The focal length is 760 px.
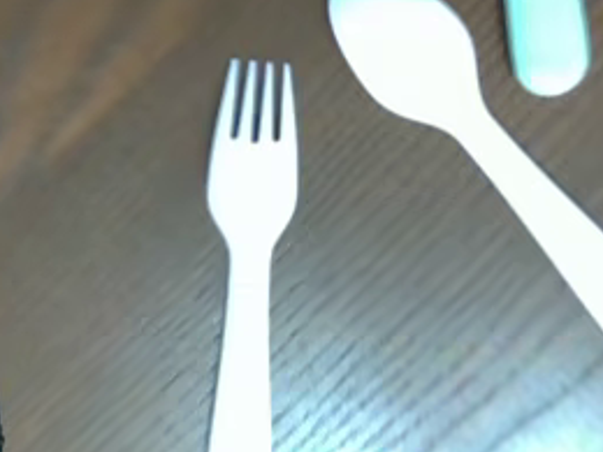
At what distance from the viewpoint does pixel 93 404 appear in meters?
0.24

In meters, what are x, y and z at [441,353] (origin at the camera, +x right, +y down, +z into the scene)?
(0.044, 0.040, 0.244)

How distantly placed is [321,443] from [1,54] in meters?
0.16

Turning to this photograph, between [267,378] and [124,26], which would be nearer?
[124,26]

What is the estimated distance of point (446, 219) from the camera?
0.23m

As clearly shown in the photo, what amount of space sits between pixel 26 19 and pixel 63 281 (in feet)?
0.26

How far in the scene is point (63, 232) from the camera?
23.2 centimetres

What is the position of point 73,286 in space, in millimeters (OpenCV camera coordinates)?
(-71, 18, 236)

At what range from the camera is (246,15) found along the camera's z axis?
219mm

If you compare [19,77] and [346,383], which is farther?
[346,383]

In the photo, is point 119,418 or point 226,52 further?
point 119,418

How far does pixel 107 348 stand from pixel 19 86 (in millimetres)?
85

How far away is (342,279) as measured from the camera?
0.24 m

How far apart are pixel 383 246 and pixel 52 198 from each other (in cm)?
10.3

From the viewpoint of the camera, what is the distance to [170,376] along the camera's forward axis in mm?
243

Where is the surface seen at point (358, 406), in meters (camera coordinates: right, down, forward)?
(0.018, 0.057, 0.247)

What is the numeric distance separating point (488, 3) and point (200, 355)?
14.0 centimetres

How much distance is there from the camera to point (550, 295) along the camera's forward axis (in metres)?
0.24

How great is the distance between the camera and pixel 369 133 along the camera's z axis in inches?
8.95

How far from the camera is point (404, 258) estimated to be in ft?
0.78

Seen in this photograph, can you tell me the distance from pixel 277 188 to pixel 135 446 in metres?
0.10
